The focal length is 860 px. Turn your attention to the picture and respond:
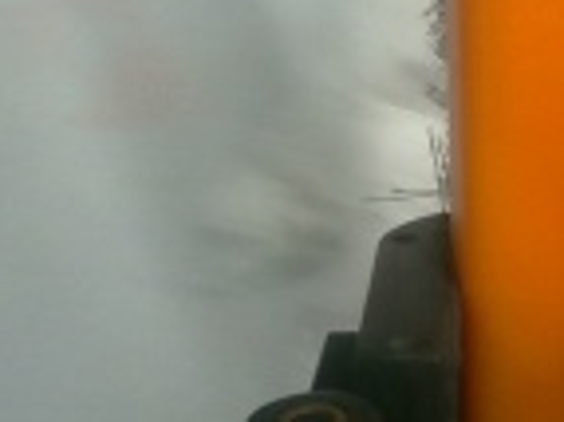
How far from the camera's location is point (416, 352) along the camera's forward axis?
0.076m

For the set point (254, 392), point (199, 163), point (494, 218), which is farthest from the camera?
point (199, 163)

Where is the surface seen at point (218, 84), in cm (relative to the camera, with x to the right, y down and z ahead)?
(-1.6, -3.5, 24.8)

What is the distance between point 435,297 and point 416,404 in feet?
0.047

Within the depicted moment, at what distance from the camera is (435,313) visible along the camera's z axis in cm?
8.3

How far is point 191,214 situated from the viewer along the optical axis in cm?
23.6

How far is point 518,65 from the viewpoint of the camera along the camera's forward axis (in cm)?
7.9

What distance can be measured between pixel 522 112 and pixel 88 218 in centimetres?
17.5

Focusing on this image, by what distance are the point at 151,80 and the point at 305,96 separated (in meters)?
0.042

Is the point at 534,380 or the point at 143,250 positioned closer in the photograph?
the point at 534,380

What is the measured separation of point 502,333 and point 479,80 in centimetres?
2.5

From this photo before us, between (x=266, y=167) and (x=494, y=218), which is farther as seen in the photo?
(x=266, y=167)

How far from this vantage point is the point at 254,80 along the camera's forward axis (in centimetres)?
24.8

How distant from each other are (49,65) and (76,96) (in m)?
0.013

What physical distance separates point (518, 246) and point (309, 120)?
0.163 metres

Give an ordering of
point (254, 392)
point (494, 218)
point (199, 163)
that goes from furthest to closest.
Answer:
point (199, 163), point (254, 392), point (494, 218)

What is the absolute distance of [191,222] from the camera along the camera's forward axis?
0.236m

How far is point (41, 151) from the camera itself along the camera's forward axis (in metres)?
0.247

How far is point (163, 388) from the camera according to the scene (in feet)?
0.730

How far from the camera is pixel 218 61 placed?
25.1 centimetres

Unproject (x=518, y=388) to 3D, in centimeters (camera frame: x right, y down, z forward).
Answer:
(2.4, 1.8, 8.5)

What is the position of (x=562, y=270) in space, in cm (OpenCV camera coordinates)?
(2.8, 0.6, 8.1)

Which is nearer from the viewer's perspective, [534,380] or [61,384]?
[534,380]
